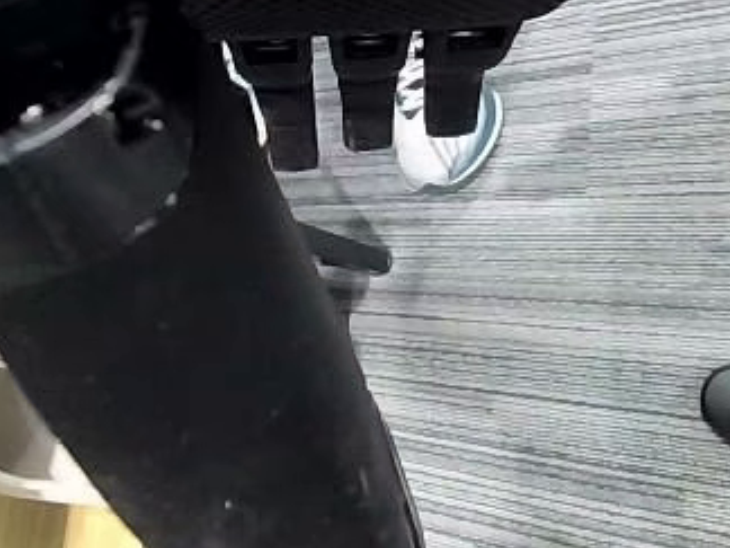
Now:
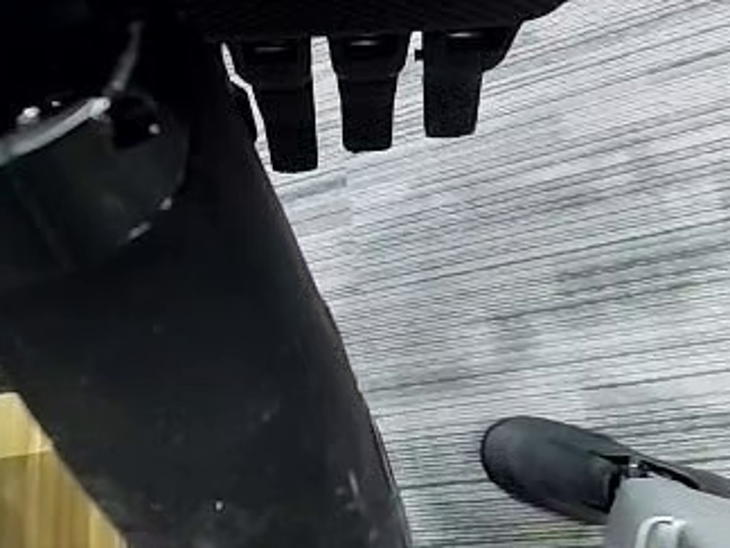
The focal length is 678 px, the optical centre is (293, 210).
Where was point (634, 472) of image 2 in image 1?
out of view
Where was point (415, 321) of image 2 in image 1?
[648, 237]
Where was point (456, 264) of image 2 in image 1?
[714, 182]
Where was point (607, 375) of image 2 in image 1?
out of view
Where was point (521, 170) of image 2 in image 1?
out of view
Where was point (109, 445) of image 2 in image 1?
on the gripper
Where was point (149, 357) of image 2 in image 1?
on the gripper
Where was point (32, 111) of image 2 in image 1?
on the gripper
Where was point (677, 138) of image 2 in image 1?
out of view
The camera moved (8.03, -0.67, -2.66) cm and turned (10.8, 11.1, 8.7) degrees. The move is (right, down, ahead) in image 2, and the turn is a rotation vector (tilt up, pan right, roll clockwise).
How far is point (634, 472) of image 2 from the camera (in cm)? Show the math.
Same point in image 1: out of view, so can't triangulate
Estimated depth ≈ 51.8 cm
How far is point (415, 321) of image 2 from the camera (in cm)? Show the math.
Same point in image 1: (648, 237)
Lens distortion: small
Corrected for the turn = (648, 237) rotated by (-10.8, -11.1, -8.7) degrees = (508, 318)
Parallax in x = 508 - 415 = 93 px
Pixels from centre = 508 - 293 = 215 px
Depth = (focal length × move right - pixels from centre × move ahead) / parallax = (678 × 8.03 - 215 × (-2.66)) / 93 = (5444.34 - (-571.9)) / 93 = 6016.24 / 93 = 64.7 cm
